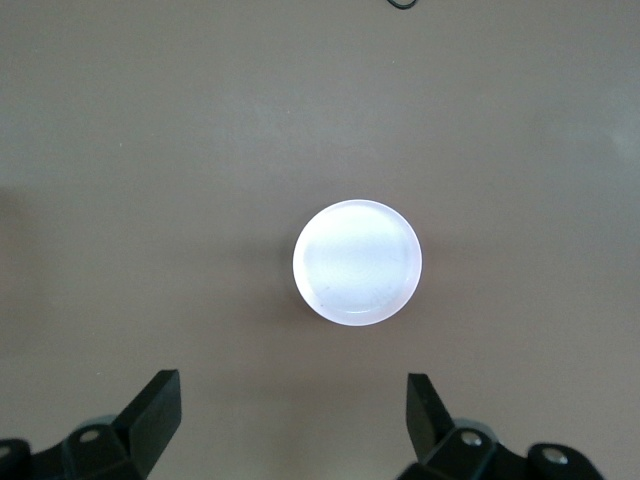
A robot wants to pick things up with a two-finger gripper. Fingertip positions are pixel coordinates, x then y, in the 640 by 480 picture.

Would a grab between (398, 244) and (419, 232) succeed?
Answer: Yes

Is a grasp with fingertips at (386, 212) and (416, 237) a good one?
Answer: No

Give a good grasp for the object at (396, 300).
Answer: [[396, 242], [420, 231]]

